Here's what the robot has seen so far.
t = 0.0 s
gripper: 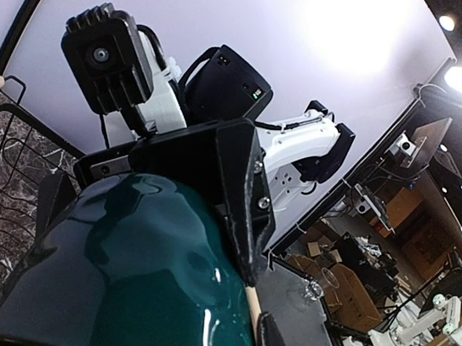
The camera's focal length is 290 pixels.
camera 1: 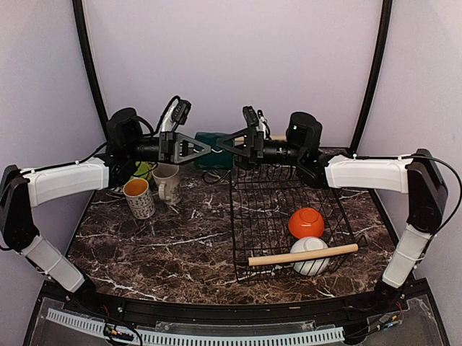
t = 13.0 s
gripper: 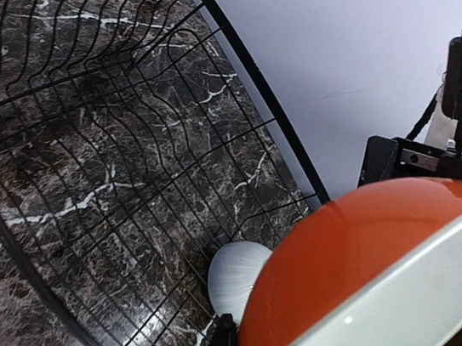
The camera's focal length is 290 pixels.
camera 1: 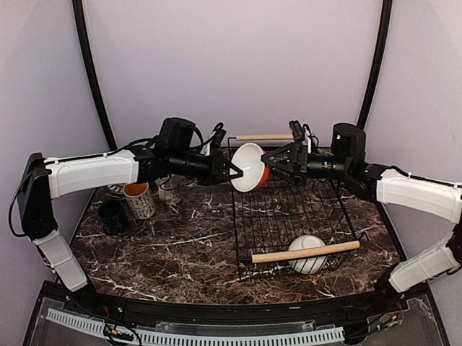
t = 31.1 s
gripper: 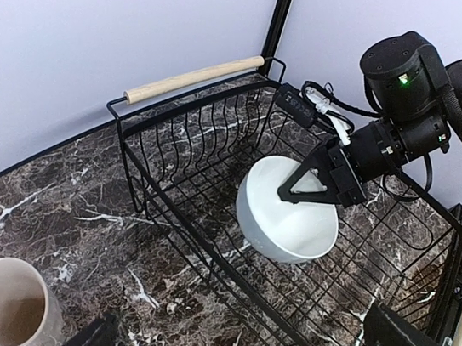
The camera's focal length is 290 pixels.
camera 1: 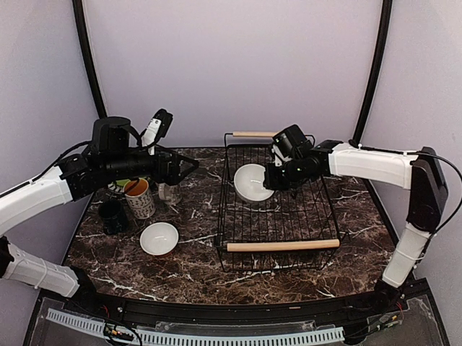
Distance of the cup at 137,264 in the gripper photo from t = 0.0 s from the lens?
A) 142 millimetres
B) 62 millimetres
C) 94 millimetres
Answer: B
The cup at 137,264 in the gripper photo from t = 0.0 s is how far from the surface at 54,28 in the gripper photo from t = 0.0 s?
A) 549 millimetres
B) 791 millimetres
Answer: B
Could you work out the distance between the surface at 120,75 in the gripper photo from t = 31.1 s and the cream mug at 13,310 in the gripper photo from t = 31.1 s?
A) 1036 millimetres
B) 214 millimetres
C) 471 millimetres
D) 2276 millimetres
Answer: C
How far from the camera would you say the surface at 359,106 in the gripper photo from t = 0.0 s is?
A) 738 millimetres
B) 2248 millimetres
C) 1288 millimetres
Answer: A
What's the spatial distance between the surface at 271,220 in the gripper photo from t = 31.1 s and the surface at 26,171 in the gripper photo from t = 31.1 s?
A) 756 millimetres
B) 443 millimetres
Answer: B
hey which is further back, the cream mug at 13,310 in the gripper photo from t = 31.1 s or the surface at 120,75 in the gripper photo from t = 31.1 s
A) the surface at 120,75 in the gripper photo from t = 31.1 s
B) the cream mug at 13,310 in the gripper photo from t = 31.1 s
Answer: A
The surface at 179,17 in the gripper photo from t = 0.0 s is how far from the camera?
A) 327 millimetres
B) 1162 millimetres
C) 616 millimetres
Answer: C
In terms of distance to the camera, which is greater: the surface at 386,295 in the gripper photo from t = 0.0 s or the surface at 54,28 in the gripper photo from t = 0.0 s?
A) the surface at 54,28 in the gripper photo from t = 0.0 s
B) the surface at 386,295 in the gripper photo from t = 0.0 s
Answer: B
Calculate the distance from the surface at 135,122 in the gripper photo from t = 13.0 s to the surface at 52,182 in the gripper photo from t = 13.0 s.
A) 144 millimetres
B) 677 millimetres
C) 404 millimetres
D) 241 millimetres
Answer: A
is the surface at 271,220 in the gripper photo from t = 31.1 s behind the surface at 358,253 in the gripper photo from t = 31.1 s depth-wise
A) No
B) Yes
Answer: A
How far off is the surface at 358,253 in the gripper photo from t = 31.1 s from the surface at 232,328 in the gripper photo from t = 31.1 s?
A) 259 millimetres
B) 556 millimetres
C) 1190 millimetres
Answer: A
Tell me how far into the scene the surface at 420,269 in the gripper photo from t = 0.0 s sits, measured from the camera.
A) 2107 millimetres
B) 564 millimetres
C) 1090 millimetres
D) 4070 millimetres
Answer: D
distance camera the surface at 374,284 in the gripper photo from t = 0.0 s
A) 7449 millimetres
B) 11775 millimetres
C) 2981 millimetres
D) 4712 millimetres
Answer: C
